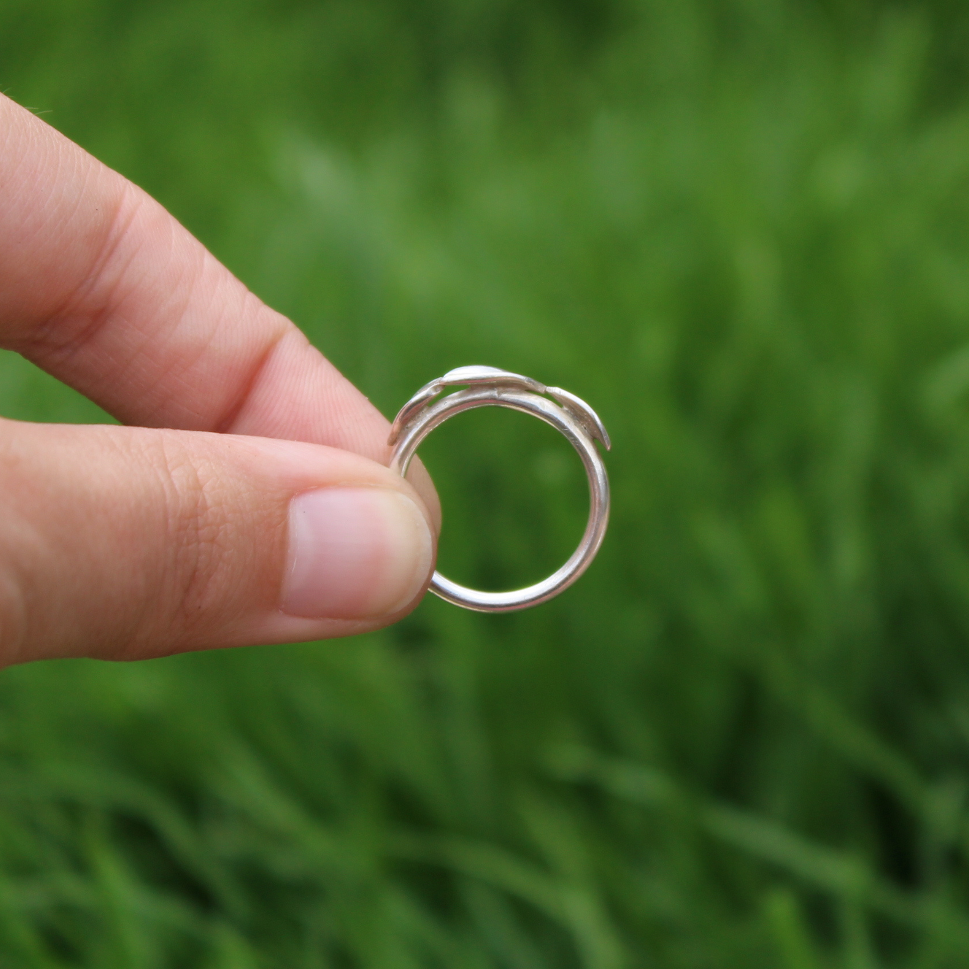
Roughly how much farther back than the surface at (72,513) is the silver ring seen at (527,403)? Reply in plain English.
=> Estimated 2.4 cm.
Say how far the surface at (72,513) is from the silver ring seen at (527,403). Reply in plain English.
=> Best guess: 4.4 cm.
how far away is the surface at (957,832) from the camera in this shot
Reply in plain English.
=> The surface at (957,832) sits about 17.8 cm away.
From this vantage point, how far off is the surface at (771,647)? Reply in plain English.
=> It's 18.6 cm away.
Give an estimate of the distance between the surface at (957,832) and the surface at (546,660). Reply in plain English.
=> My estimate is 5.1 cm.
I'd like the distance from the camera to the surface at (546,660). Reply in plain English.
=> I'd say 19.4 cm.
